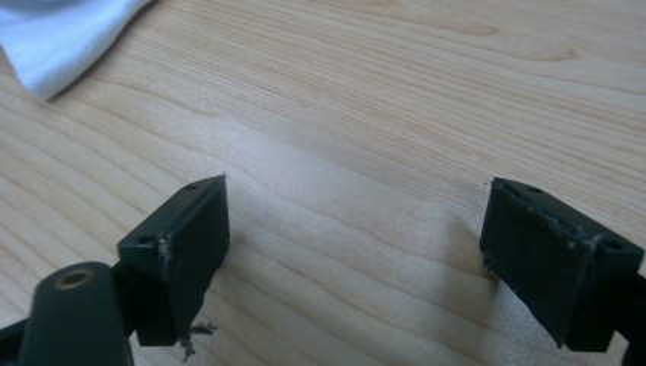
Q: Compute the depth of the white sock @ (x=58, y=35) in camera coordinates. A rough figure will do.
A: 13 cm.
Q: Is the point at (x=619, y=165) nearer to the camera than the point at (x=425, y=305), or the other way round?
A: The point at (x=425, y=305) is the nearer one.
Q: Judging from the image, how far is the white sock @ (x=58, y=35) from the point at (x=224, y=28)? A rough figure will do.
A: ~7 cm
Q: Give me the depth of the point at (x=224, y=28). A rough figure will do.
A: Roughly 15 cm from the viewpoint.
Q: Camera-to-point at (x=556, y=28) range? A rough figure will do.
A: Roughly 15 cm from the viewpoint.
